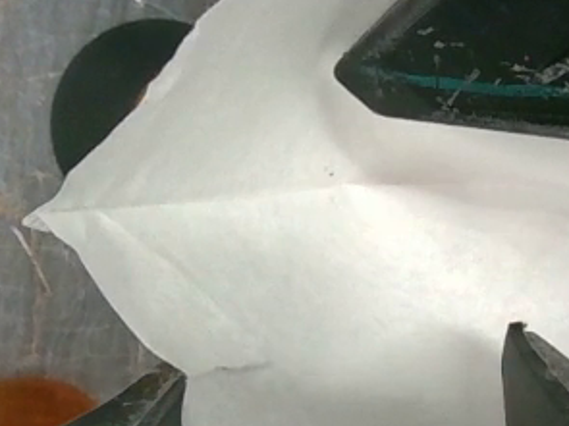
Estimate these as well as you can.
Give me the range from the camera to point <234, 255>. 15.1 cm
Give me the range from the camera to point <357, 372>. 14.9 cm
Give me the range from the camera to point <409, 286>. 14.7 cm
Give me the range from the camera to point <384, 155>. 14.7 cm
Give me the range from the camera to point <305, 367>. 15.0 cm
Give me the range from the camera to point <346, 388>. 15.0 cm
